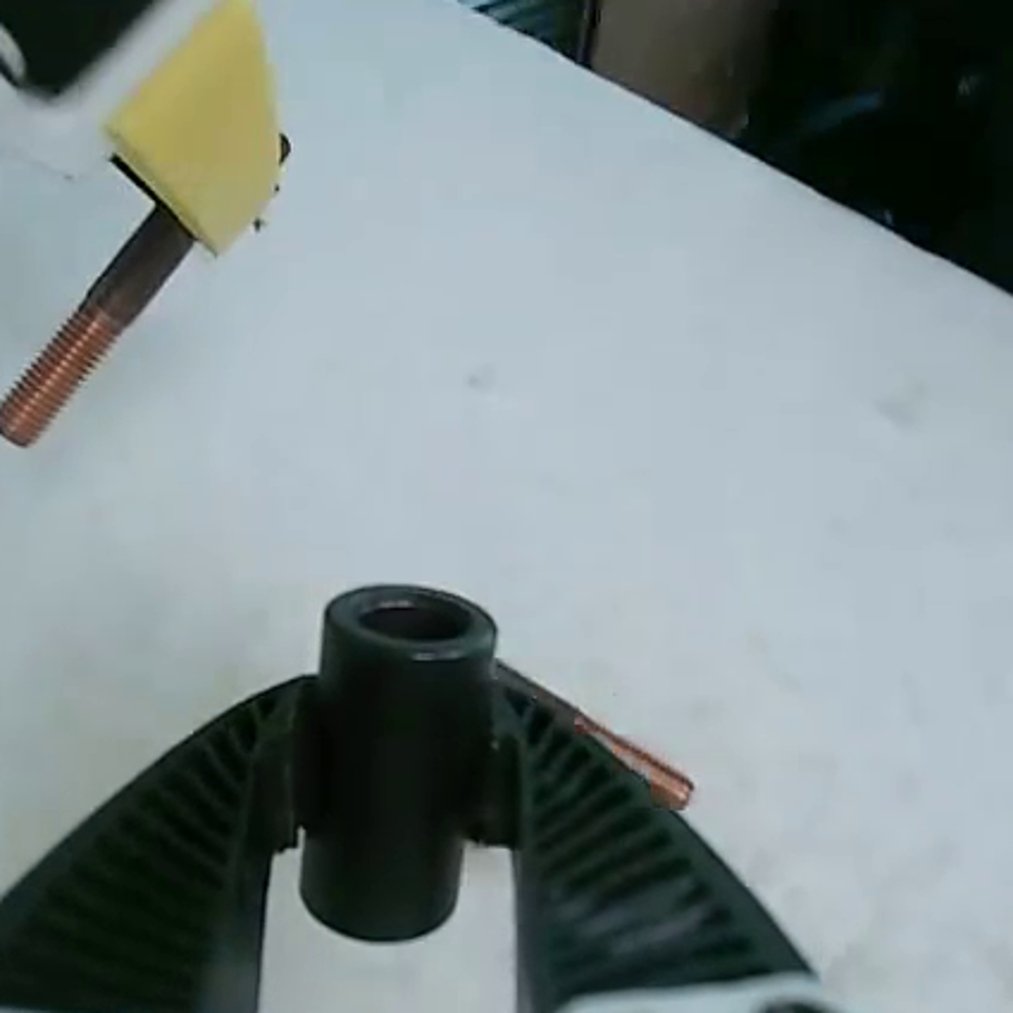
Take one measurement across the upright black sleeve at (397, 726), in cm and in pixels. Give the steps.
Real size ≈ 4.2 cm
Edge pixels: (390, 940), (403, 585)
Apparent size = sqrt((403 - 390)^2 + (940 - 585)^2) = 355 px
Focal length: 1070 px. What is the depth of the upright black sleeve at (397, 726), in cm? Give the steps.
Depth = focal length * real size / apparent size = 1070 * 4.2 / 355 = 12.7 cm
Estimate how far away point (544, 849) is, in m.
0.100
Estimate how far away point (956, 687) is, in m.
0.287
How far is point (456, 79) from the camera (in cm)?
48.1
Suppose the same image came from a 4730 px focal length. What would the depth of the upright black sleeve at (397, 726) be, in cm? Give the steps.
Depth = focal length * real size / apparent size = 4730 * 4.2 / 355 = 56.0 cm
